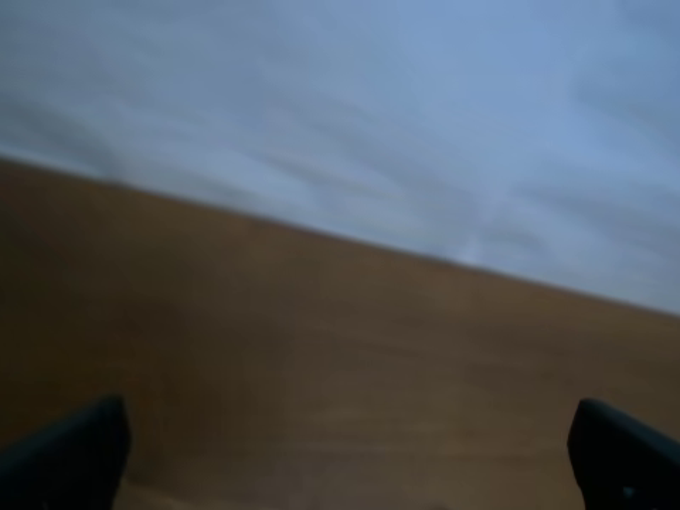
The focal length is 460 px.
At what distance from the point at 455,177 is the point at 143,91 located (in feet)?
1.34

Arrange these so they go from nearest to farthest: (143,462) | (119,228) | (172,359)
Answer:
(143,462)
(172,359)
(119,228)

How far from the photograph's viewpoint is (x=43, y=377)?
48.8 cm

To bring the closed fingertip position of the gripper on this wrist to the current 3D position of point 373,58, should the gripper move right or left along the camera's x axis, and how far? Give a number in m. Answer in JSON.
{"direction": "right", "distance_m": 0.035}

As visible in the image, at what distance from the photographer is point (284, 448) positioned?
0.49 meters

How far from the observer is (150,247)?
622mm

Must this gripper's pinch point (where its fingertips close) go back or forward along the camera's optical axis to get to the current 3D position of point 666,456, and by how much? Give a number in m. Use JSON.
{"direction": "back", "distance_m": 0.029}

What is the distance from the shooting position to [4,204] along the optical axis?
24.34 inches

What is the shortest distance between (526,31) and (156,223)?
0.52 m

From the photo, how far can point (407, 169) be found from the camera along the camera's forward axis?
603 mm

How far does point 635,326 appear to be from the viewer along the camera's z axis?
0.71 metres

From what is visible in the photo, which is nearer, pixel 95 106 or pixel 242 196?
pixel 95 106

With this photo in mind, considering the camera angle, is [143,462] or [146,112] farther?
[146,112]

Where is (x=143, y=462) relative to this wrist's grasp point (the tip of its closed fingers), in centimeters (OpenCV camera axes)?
(-19.7, 17.1, 36.0)

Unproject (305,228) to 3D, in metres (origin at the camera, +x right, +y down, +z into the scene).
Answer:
(-0.052, -0.040, 0.701)

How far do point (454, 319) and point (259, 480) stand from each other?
33.5 cm

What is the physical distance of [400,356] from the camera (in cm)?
59.2

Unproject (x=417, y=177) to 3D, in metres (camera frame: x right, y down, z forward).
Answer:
(0.103, -0.103, 0.611)

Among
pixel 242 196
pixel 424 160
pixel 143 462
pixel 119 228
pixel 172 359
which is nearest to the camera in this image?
pixel 143 462

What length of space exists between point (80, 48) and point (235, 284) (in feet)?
1.09

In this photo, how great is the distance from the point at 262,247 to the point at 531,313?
0.41m

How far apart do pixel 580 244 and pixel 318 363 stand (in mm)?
413

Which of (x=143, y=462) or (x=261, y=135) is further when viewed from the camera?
(x=261, y=135)

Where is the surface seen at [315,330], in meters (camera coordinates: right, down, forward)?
(-0.032, 0.098, 0.592)

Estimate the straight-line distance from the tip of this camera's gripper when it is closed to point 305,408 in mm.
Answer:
452

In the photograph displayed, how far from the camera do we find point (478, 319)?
656mm

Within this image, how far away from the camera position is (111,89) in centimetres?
57.0
